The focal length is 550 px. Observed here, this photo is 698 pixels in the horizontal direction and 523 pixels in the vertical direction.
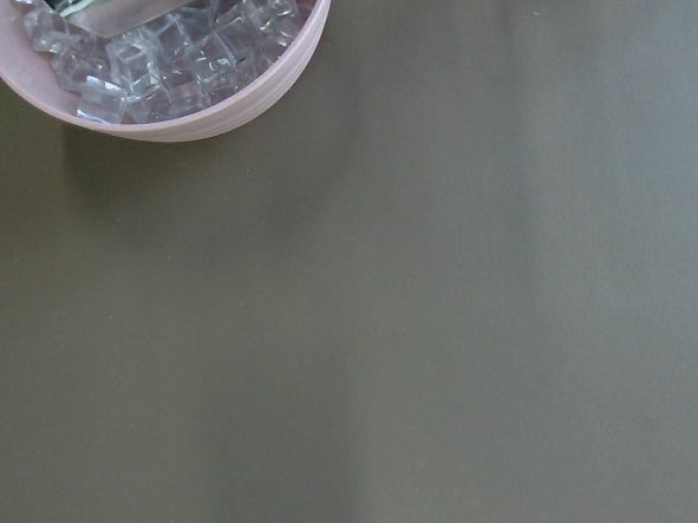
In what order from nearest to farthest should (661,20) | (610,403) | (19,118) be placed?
1. (610,403)
2. (661,20)
3. (19,118)

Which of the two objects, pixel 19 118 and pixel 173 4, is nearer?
pixel 173 4

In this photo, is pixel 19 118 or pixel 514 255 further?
pixel 19 118

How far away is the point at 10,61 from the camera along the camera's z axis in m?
0.285

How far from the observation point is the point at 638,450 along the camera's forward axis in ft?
1.032

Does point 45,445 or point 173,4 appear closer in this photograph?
point 173,4

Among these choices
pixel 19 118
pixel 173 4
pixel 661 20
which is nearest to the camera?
pixel 173 4

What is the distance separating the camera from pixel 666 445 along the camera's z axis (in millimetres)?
314

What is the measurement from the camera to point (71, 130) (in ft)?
1.213

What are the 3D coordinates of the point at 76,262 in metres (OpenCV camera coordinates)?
(-0.179, 0.001, 0.359)

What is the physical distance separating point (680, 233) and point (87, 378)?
14.87 inches

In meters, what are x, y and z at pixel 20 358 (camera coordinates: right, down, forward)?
(-0.213, 0.063, 0.355)

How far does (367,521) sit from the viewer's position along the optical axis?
1.063 feet

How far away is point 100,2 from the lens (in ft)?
0.968

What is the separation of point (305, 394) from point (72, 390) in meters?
0.150

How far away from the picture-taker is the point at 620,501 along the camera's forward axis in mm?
313

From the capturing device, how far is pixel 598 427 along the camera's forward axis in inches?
12.52

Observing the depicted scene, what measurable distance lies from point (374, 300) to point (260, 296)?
7.2 cm

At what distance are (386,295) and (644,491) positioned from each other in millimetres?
185

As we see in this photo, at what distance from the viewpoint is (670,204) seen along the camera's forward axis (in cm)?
32.9

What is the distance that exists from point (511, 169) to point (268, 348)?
0.619 ft

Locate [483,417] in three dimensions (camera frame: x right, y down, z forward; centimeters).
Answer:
(8.0, 9.3, 32.5)

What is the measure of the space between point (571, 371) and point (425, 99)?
0.623ft
